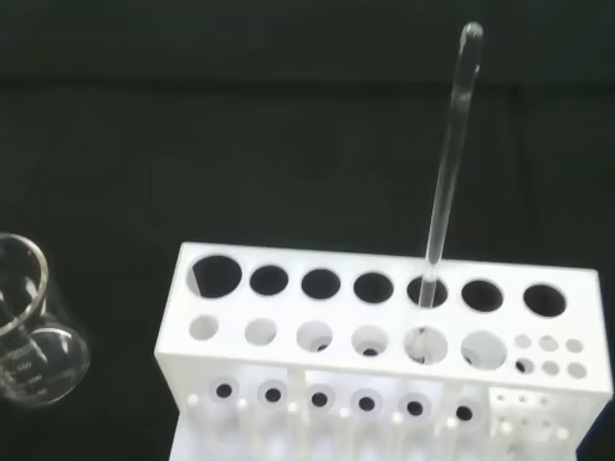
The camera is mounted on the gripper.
point (221, 91) distance from viewpoint (centimeters)	63
distance camera to point (363, 252) (centimeters)	53
z offset point (451, 61) from point (552, 245) (centimeters)	11
3D distance between point (451, 61) and point (363, 252) (centimeters)	21
point (285, 452) z-depth (centimeters)	44
depth to point (170, 234) (centimeters)	55
point (600, 61) distance from viewpoint (centimeters)	63
